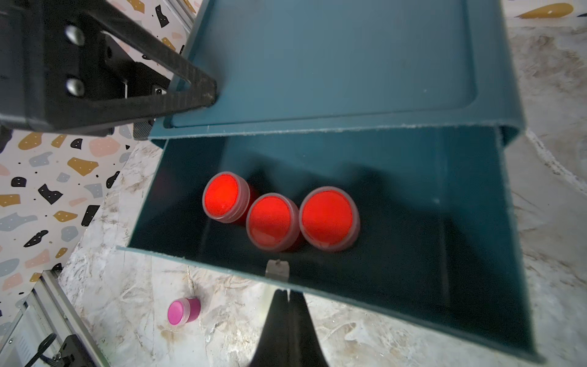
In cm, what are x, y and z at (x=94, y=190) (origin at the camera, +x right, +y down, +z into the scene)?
(-51.4, 2.0, 54.4)

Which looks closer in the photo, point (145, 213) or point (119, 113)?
point (119, 113)

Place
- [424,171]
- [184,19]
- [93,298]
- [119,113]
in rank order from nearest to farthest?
[119,113], [424,171], [93,298], [184,19]

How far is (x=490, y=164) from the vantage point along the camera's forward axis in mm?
83

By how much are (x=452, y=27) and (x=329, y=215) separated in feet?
0.318

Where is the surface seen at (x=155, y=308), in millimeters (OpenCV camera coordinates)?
(-232, 204, 357)

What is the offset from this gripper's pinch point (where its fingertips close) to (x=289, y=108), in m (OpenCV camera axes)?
(-0.001, -0.087, 0.014)

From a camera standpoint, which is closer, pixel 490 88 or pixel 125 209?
pixel 490 88

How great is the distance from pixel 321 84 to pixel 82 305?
60.9 centimetres

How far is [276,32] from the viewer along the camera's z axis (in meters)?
0.133

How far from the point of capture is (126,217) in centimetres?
46.0

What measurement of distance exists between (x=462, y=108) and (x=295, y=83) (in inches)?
3.00

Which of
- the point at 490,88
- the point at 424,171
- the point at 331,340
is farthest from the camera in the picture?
the point at 331,340

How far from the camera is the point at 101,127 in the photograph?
10.4cm

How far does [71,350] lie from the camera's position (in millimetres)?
378

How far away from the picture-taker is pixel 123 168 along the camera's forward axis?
0.523 metres

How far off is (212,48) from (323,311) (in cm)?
29.1

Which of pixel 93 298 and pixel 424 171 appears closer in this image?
pixel 424 171

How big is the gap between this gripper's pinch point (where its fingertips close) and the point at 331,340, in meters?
0.211

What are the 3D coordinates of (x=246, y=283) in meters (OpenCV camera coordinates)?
(-0.065, 0.143, 0.314)

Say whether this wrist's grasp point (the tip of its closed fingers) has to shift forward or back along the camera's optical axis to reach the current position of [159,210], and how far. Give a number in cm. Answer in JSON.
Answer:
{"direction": "forward", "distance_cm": 4.8}

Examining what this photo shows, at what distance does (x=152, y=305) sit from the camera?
362 millimetres

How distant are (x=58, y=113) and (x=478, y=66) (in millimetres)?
176

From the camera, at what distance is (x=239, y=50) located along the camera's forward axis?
14.0 cm

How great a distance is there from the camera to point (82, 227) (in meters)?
0.543

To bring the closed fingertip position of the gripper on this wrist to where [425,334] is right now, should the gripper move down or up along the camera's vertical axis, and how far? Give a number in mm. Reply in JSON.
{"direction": "down", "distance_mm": 105}
